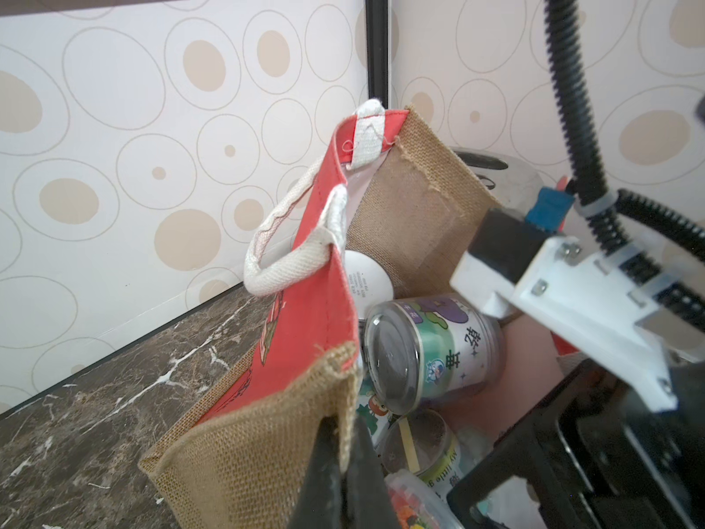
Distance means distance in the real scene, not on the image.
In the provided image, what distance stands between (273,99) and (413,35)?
0.268 metres

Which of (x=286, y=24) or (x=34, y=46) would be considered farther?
(x=286, y=24)

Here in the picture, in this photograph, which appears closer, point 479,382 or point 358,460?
point 358,460

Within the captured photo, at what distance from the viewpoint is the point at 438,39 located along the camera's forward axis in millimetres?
495

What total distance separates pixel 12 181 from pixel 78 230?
8.0 cm

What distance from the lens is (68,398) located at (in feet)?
1.281

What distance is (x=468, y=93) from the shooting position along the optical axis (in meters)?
0.496

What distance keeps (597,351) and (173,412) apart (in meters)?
0.431

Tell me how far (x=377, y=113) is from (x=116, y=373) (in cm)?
48.8

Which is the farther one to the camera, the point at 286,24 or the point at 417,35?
the point at 417,35

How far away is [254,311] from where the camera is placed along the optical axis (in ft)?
1.606

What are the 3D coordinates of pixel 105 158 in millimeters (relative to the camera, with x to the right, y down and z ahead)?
(-331, -133, 383)

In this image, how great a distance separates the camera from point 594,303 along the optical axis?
115 millimetres

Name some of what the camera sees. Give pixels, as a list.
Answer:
- canvas bag (260,457)

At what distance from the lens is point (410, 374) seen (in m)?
0.206

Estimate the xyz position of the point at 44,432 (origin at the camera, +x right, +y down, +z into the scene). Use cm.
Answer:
(-38.9, 19.8, 35.8)

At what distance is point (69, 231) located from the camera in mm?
387

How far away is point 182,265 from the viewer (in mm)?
505
